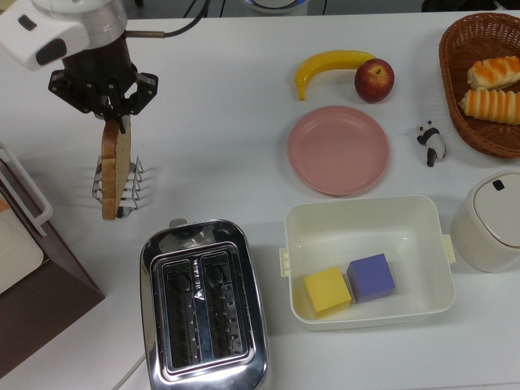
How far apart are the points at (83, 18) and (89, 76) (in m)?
0.087
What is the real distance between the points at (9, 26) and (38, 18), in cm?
2.9
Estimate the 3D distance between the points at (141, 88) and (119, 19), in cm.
11.5
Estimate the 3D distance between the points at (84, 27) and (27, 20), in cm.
5.3
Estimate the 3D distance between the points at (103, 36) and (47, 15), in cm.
5.3
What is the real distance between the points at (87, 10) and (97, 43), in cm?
4.1
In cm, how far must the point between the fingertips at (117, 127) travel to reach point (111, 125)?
1.8
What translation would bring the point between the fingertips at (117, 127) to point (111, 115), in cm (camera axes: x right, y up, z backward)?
-0.2, 1.3, 1.8
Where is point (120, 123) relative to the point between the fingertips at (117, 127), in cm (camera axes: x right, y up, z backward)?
1.3, 0.1, 2.2
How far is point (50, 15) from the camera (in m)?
0.473
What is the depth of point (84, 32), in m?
0.486
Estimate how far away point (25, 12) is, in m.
0.479
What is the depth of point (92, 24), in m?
0.486
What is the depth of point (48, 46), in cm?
47.3
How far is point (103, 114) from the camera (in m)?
0.642
